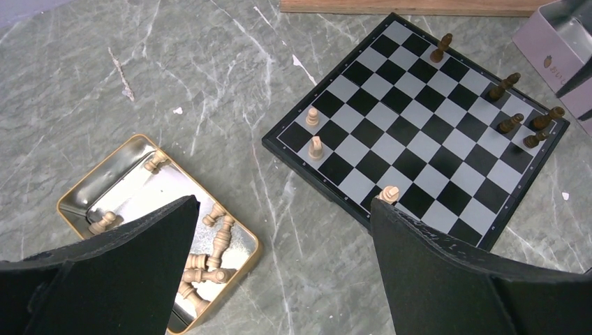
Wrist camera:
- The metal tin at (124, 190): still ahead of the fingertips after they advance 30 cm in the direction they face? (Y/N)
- N
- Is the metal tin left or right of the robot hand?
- left
